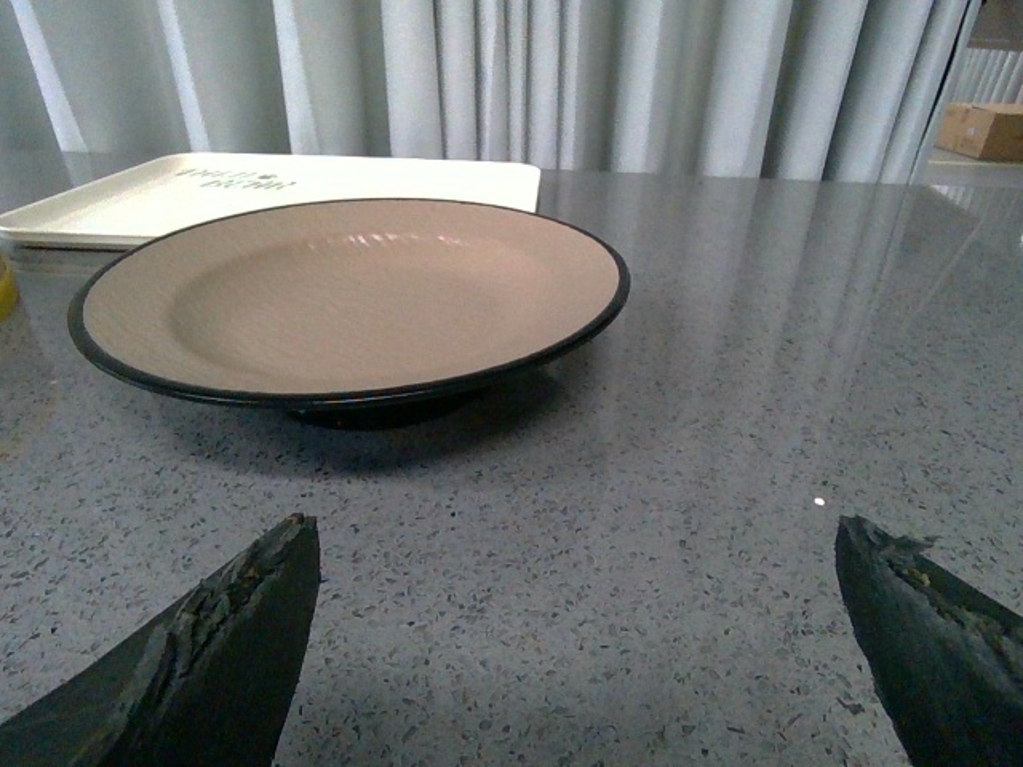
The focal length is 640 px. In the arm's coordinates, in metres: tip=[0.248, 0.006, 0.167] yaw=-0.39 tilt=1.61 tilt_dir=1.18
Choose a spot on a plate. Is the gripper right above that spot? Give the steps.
Plate: pixel (354, 294)
Going straight down, the gripper lands: below the image
Error right in the image ≈ -0.091 m
Error up in the image ≈ 0.231 m
Image right, in the arm's axes = (cos(yaw), sin(yaw)) = (cos(-0.39), sin(-0.39)) = (0.925, -0.380)
Image up, in the arm's axes = (-sin(yaw), cos(yaw)) = (0.380, 0.925)
Move = error right × image right + error up × image up = -0.091 × (0.925, -0.380) + 0.231 × (0.380, 0.925) = (0.004, 0.248) m
New position = tip + move = (0.248, 0.006) + (0.004, 0.248) = (0.252, 0.254) m
Length of the move = √(0.004² + 0.248²) = 0.248 m
Lined up (within 0.02 m)? 0.248 ≥ 0.02, so no
